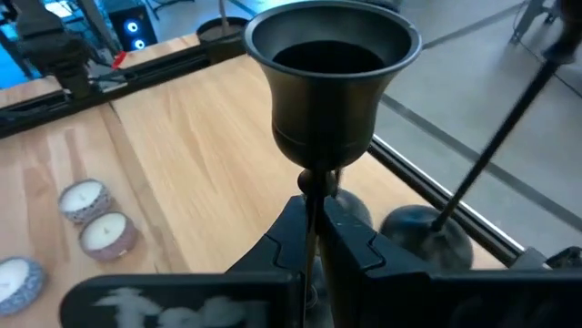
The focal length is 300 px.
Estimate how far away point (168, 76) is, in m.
0.650
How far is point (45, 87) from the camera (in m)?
0.626
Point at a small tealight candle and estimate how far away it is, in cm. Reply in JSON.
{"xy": [107, 237], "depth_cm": 36.7}
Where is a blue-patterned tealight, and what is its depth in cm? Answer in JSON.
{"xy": [21, 270], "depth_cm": 33.9}
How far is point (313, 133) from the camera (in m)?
0.083
